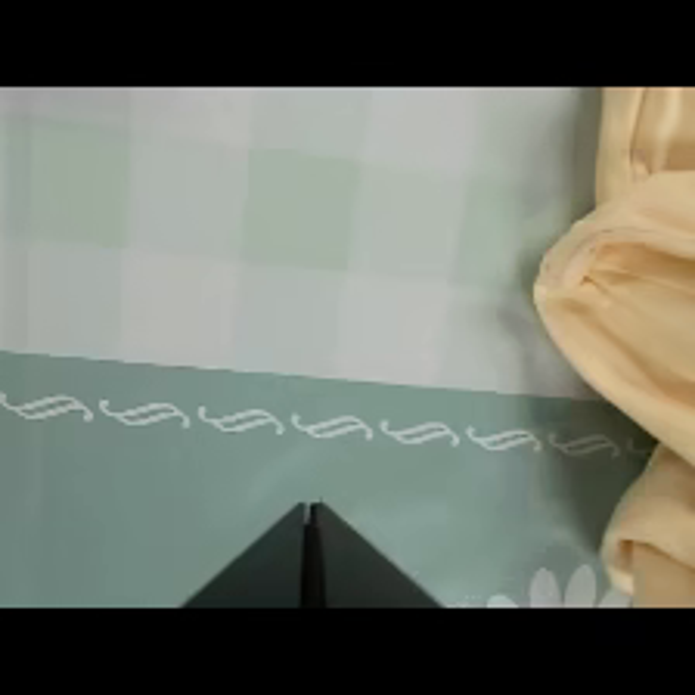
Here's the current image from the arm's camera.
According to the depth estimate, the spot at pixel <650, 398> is 275 mm from the camera.
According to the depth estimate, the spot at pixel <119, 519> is 287 mm from the camera.
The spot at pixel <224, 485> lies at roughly 288 mm from the camera.
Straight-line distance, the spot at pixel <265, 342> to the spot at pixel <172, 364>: 37 mm.
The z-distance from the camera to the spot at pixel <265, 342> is 280 mm.
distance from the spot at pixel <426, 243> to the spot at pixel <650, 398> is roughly 105 mm
